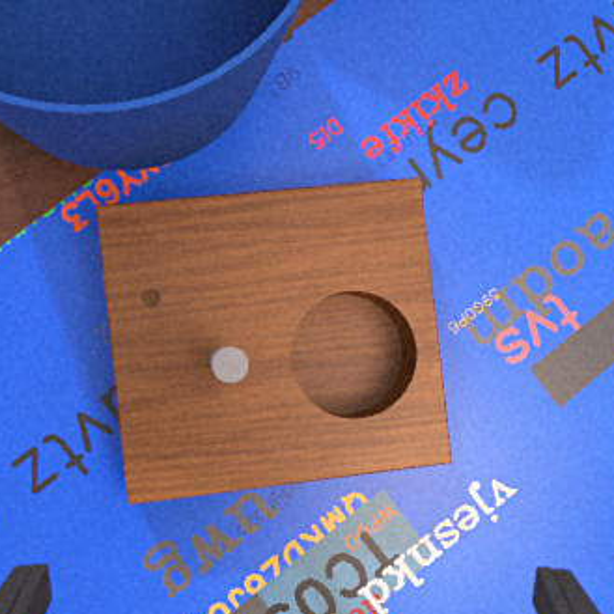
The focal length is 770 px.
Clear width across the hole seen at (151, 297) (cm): 0.4
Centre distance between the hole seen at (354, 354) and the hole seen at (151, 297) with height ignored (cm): 5.2
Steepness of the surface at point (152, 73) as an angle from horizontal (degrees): 0
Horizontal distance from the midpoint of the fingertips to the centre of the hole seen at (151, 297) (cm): 4.9
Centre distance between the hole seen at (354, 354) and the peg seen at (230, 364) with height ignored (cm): 3.2
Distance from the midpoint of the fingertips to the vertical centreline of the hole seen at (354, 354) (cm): 3.9
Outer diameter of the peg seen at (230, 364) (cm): 0.7
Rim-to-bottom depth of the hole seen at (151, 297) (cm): 0.3
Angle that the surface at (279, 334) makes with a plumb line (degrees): 90
